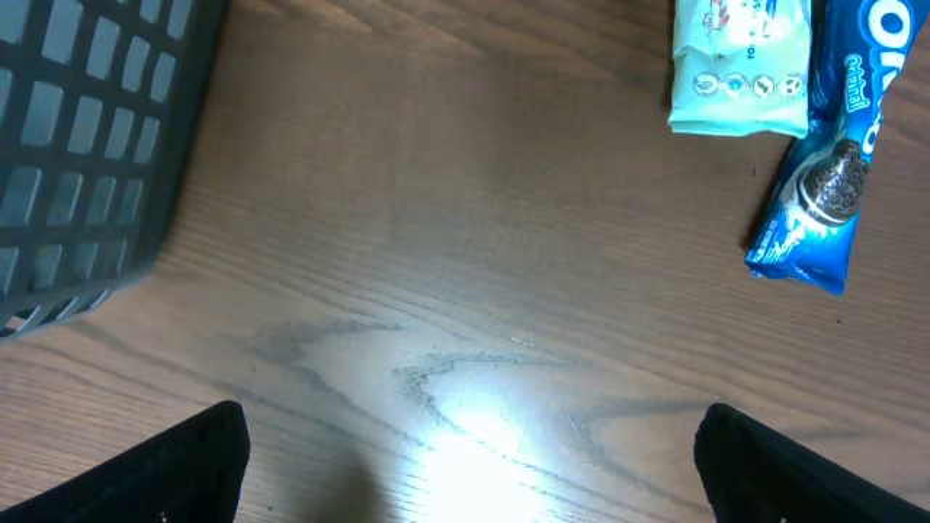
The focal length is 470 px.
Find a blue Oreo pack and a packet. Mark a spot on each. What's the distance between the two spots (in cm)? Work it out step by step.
Blue Oreo pack: pixel (869, 28), depth ≈ 24.3 cm
Packet: pixel (741, 55), depth ≈ 25.8 cm
Difference in the image plane ≈ 5.8 cm
Depth difference = 25.8 − 24.3 = 1.5 cm
Distance = √(difference in the image plane² + depth difference²) = √(5.8² + 1.5²) = 6.0 cm
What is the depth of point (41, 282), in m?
0.219
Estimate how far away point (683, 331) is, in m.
0.304
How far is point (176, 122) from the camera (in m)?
0.284
